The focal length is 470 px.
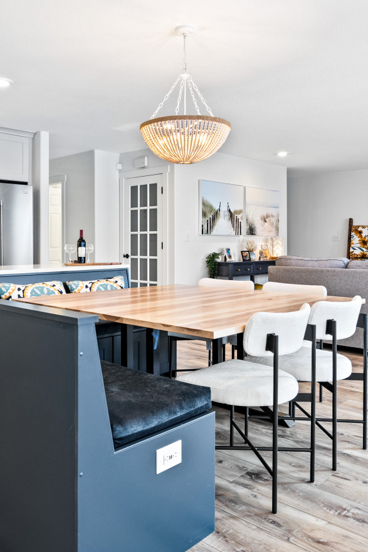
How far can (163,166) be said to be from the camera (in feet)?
19.8

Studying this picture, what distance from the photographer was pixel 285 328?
174 centimetres

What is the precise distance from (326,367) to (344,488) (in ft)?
1.65

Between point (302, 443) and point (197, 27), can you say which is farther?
point (197, 27)

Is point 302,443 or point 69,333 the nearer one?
point 69,333

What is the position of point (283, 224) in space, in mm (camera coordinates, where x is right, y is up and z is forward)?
(1663, 862, 7821)

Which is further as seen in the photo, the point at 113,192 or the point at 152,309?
the point at 113,192

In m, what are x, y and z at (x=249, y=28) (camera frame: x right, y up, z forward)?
(0.39, 1.48, 2.79)

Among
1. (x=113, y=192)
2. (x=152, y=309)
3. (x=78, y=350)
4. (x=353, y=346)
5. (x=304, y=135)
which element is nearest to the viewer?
(x=78, y=350)

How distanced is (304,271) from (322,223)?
4177mm

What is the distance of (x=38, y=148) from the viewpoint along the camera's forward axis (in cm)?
520

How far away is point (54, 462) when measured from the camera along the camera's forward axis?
122cm

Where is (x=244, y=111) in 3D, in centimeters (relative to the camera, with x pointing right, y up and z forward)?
(58, 157, 448)

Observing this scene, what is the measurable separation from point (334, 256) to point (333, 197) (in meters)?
1.06

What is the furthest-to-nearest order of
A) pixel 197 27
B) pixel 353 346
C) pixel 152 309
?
pixel 353 346, pixel 197 27, pixel 152 309

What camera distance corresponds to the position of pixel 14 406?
1371mm

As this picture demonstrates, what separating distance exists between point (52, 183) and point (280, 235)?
146 inches

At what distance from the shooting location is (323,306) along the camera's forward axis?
1.99 metres

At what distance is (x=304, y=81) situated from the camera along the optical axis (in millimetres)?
3663

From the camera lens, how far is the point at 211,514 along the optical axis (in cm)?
159

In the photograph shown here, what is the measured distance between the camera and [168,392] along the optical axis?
158 centimetres

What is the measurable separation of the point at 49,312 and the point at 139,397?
47 centimetres

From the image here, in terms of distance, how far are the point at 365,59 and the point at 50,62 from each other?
219 cm
